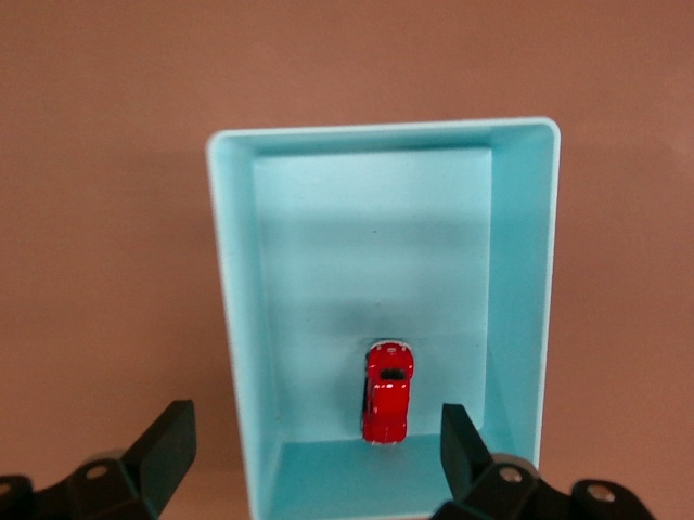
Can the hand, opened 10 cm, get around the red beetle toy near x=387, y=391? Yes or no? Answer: Yes.
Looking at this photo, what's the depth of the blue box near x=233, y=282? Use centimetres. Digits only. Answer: 31.9
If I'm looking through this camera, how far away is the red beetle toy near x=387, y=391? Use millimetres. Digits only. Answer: 395
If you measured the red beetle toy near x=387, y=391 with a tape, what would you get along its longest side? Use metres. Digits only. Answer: 0.102
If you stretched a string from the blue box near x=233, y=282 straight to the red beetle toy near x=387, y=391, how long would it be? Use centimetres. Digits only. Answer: 18.1
